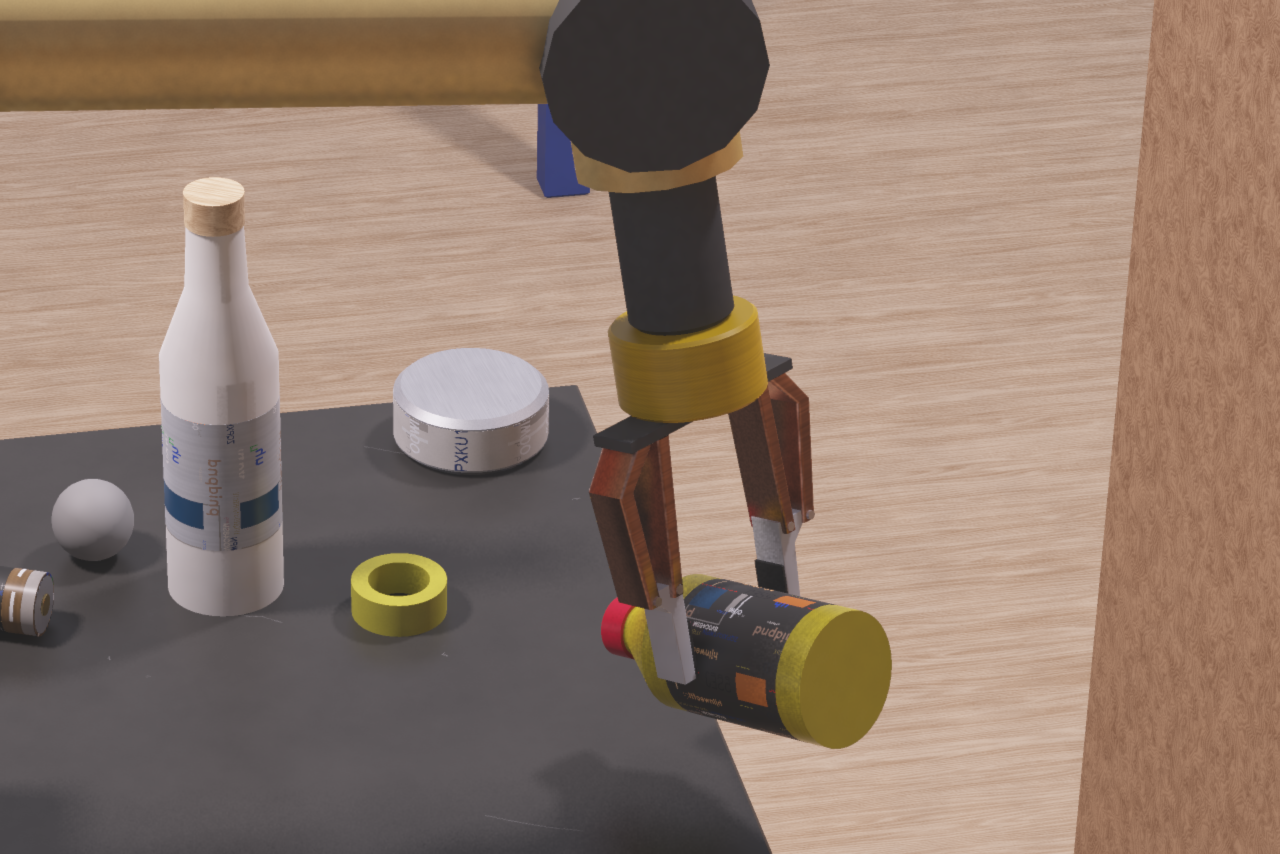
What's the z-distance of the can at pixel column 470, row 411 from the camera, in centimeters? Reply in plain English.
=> The depth is 233 centimeters.
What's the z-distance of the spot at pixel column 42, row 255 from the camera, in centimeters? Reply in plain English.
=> The depth is 412 centimeters.
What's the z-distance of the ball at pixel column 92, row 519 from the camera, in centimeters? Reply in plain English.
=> The depth is 223 centimeters.
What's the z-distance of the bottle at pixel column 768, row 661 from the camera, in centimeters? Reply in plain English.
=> The depth is 200 centimeters.
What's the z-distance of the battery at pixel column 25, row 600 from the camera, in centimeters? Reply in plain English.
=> The depth is 218 centimeters.
